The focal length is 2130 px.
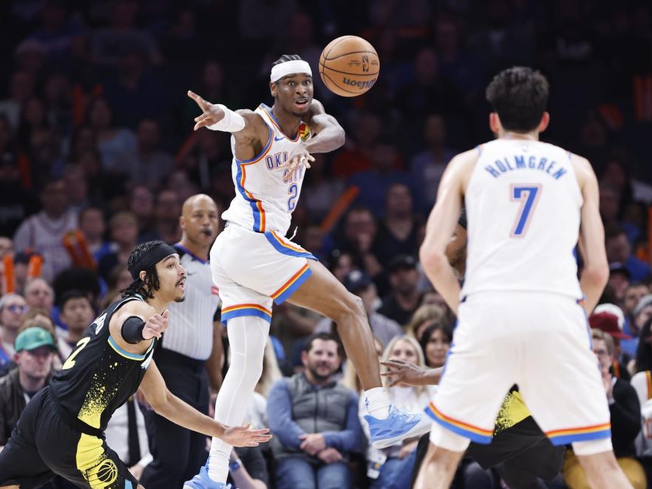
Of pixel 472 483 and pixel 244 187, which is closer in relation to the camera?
pixel 244 187

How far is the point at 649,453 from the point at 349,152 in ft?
35.5

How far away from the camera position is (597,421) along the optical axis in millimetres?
9868

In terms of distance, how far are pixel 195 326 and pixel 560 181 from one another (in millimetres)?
6328

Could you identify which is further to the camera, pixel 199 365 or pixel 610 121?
pixel 610 121

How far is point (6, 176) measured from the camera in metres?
24.8

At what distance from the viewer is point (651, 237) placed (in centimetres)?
2542

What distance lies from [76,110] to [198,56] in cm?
306

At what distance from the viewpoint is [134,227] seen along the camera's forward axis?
2311cm

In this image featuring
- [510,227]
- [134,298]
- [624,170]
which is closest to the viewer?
[510,227]

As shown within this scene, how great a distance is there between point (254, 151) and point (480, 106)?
1590cm

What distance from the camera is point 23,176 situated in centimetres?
2611

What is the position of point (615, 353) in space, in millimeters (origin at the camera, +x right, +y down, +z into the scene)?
(2568, 965, 18907)

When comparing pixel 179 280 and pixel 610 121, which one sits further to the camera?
pixel 610 121

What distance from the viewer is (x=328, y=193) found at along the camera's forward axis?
2677 cm

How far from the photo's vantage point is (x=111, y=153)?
88.8 feet

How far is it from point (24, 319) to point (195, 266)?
2.07 metres

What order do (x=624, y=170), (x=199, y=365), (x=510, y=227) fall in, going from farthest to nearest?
(x=624, y=170) → (x=199, y=365) → (x=510, y=227)

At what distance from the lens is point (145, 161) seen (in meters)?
27.0

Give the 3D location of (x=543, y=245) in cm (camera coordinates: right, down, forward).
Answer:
(102, 0, 1000)

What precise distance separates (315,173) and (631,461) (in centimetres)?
1035

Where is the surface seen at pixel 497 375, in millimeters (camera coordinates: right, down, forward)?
(795, 607, 9867)

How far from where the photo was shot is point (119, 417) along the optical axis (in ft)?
58.1
